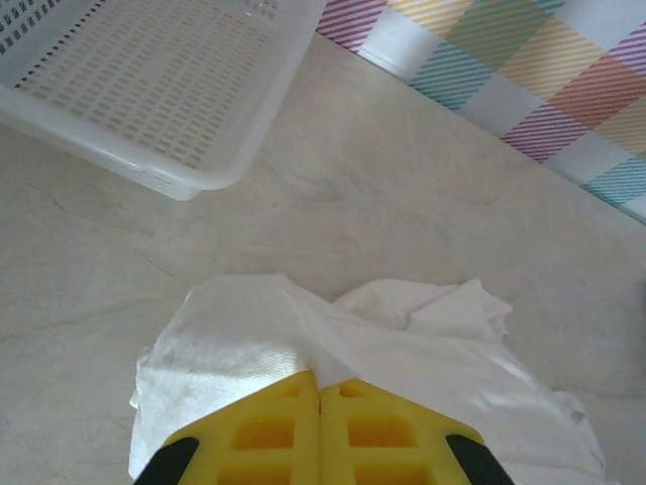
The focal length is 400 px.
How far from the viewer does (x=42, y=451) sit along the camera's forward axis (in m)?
0.265

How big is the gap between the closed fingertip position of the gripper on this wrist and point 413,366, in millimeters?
294

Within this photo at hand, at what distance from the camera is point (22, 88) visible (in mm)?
350

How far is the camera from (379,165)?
0.487m

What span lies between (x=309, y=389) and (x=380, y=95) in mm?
520

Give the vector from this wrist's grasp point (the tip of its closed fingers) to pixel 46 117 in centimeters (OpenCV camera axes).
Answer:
(-17.1, -11.5, 15.5)

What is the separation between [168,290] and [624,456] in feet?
1.770

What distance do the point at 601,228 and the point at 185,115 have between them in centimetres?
63.0

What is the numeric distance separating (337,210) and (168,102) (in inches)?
8.14

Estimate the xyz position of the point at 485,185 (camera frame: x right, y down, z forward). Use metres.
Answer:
(0.234, -0.081, 0.550)

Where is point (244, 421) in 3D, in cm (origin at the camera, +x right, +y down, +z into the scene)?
(-1.3, 3.2, 7.0)

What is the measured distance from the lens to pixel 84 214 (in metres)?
0.333

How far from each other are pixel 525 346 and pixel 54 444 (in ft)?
1.539

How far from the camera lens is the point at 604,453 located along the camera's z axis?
0.447 m

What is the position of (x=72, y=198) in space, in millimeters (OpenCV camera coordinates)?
(-208, -39, 334)

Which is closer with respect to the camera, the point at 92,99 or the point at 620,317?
the point at 92,99

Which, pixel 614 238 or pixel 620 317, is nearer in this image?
pixel 620 317

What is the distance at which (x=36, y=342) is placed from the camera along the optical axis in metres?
0.286

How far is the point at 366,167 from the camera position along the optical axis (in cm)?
47.7

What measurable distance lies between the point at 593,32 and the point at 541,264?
28.6cm

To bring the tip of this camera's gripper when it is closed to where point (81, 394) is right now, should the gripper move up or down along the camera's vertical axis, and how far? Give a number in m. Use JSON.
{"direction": "down", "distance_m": 0.074}

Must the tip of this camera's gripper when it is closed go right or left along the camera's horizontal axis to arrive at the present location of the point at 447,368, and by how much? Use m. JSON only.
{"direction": "right", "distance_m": 0.122}

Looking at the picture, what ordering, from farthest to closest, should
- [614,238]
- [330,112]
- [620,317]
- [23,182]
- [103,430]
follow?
[614,238], [620,317], [330,112], [23,182], [103,430]

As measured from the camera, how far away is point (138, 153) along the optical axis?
261mm

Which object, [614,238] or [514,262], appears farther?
[614,238]

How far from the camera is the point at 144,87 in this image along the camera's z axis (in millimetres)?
395

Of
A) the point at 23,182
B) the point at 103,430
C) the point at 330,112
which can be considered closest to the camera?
the point at 103,430
